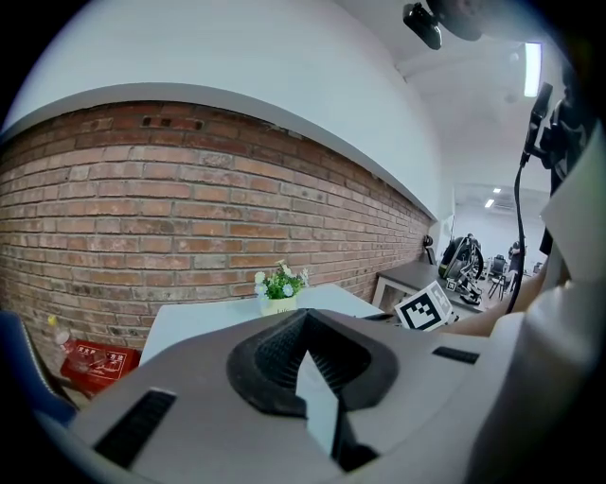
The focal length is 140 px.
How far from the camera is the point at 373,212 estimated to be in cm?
89.9

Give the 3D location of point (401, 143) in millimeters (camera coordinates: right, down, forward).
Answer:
(692, -683, 761)

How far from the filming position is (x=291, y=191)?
1.845 feet

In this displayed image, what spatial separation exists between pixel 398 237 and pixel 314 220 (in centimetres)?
100.9

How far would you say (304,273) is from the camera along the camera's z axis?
0.460m

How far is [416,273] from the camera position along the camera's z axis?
3.608 feet

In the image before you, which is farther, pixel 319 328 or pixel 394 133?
pixel 394 133

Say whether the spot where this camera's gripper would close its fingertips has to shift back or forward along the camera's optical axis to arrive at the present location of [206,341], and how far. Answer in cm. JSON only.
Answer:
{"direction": "back", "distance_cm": 5.1}

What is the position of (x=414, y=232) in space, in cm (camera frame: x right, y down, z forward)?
(134.1, -10.6, 146.2)

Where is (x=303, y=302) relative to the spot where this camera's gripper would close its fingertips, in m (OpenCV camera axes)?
(-0.004, 0.205, 0.464)

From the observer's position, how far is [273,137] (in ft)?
1.569

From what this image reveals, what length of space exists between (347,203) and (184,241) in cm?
75.1

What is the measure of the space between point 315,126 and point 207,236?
1.751 feet

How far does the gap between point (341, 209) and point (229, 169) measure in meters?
0.549

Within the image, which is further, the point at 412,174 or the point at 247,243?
the point at 412,174

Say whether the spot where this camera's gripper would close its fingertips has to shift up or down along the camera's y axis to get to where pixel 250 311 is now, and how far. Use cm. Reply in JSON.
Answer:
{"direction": "down", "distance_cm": 19.9}

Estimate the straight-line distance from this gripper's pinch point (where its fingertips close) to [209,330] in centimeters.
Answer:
41.4

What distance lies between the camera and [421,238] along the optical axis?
171.8 cm

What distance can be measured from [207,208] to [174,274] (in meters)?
0.254

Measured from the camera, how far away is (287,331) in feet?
0.268

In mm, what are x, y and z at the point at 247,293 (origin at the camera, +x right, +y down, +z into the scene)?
(-221, 213, 536)

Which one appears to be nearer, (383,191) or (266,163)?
(266,163)

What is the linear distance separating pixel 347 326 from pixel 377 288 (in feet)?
3.928

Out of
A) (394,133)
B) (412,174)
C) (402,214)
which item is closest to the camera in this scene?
(394,133)

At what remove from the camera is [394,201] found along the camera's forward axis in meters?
1.051

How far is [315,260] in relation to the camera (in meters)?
0.695

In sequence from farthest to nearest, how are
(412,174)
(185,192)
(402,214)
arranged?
(402,214)
(412,174)
(185,192)
